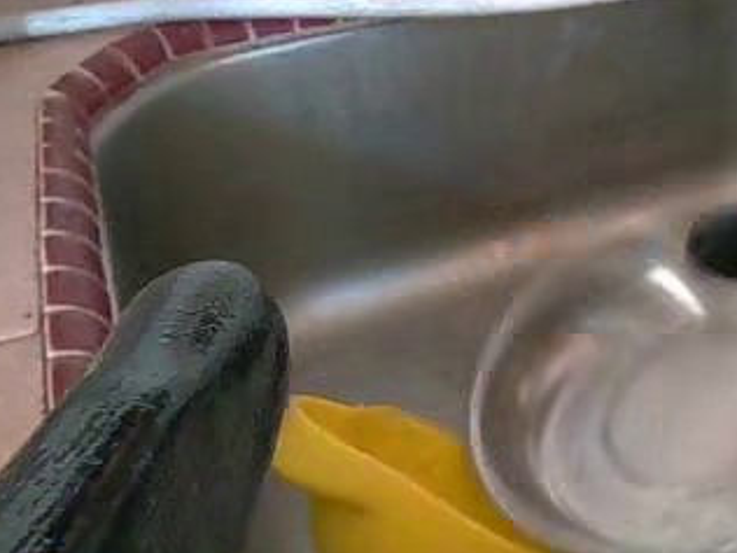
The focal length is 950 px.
In three-dimensional space, how far apart are the surface at (40, 241) and the steel bowl near (665, 414)?
(A) 12.3 cm (B) 25.7 cm
Answer: B
Can you tell how far the surface at (462, 110) is from the camera?
(A) 11.4 cm (B) 22.5 cm (C) 44.4 cm
Answer: C
I'd like the distance from the camera to the steel bowl near (665, 414).
(A) 39.6 cm (B) 86.0 cm
Answer: A
What's farther from the viewpoint: the surface at (717, 187) or the surface at (64, 295)?
(A) the surface at (717, 187) (B) the surface at (64, 295)
Answer: A
